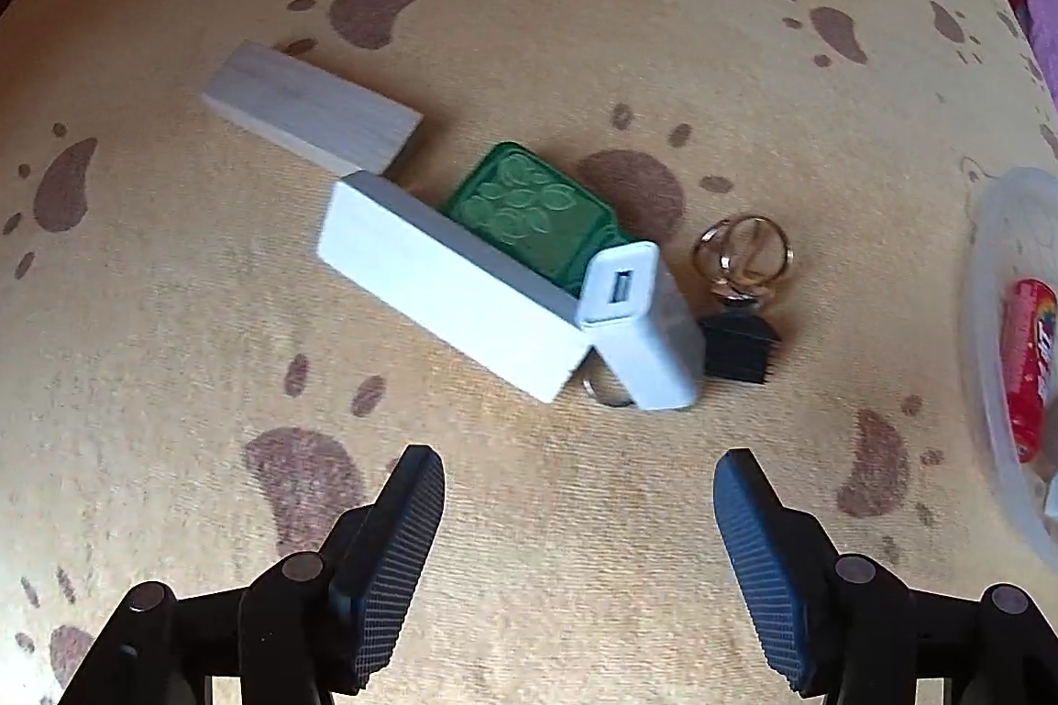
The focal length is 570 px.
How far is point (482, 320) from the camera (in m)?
0.163
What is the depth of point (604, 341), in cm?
15.0
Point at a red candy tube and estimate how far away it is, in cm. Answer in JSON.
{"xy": [1030, 319], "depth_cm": 21.4}
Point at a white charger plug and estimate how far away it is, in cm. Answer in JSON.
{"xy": [632, 311], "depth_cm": 14.5}
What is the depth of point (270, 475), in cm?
15.6
